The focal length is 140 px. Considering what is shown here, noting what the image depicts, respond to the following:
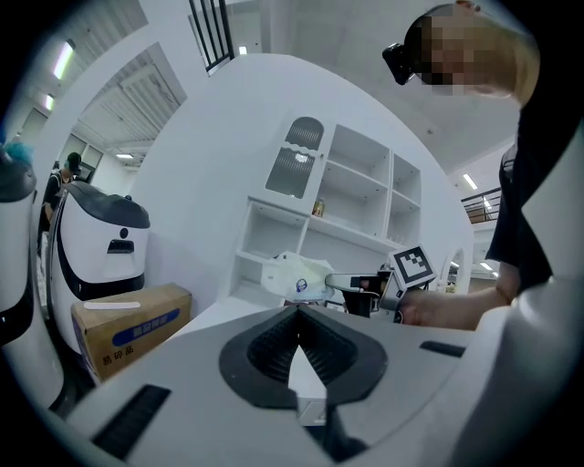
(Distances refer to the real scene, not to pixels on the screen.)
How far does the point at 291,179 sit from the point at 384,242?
0.570 m

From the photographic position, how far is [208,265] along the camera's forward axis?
0.791 meters

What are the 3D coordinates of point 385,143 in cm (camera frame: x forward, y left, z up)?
(100.7, -85.8, 85.9)

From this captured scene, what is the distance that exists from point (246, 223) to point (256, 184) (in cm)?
18.7

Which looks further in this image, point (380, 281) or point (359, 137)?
point (359, 137)

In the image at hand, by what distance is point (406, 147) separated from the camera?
3.394 feet

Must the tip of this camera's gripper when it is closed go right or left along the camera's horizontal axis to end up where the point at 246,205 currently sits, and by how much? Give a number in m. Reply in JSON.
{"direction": "left", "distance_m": 0.221}

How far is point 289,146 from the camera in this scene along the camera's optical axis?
0.632m

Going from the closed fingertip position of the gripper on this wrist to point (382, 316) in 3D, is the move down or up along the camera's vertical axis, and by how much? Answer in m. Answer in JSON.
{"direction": "down", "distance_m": 0.079}

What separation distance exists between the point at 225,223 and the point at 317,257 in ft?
2.034

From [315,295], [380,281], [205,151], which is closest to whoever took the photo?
[380,281]

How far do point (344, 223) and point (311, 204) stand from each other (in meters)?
0.370

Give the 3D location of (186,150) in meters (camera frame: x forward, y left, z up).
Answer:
(0.854, 0.877, 0.692)

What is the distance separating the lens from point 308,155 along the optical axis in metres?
0.636

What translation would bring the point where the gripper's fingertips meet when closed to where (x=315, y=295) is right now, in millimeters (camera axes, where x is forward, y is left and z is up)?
(137, -33, -60)

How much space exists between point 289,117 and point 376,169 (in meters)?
0.674

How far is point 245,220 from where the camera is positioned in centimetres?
59.4

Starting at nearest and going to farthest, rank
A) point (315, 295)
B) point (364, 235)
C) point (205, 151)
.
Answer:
point (315, 295)
point (364, 235)
point (205, 151)

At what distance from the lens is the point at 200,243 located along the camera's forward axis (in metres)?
0.800

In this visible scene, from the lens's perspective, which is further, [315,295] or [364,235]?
[364,235]

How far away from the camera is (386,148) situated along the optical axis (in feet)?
2.330

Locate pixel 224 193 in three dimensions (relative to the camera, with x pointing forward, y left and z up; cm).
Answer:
(84.4, 46.0, 27.7)

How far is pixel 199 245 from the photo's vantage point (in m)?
0.798

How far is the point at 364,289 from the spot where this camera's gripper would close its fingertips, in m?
0.162

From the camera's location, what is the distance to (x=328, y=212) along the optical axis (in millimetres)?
868

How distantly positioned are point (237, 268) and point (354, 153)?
106.9 centimetres

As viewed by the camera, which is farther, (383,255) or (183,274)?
(383,255)
